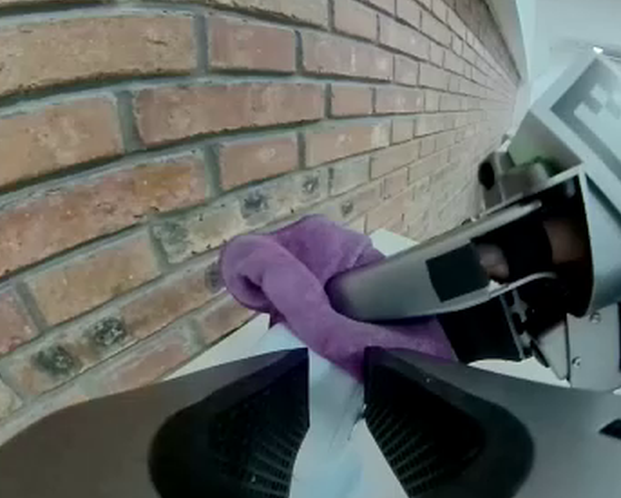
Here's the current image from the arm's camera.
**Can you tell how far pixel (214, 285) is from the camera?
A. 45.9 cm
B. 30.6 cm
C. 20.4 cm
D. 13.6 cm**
B.

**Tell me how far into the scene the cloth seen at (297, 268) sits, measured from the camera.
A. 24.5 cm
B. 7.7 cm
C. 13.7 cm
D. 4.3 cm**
C.

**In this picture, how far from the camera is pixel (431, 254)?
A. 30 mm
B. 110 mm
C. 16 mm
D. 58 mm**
B.

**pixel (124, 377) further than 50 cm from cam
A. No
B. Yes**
A.

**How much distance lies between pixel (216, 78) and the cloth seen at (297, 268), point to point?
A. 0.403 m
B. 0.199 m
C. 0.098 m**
B.

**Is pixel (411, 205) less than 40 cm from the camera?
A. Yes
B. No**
B.

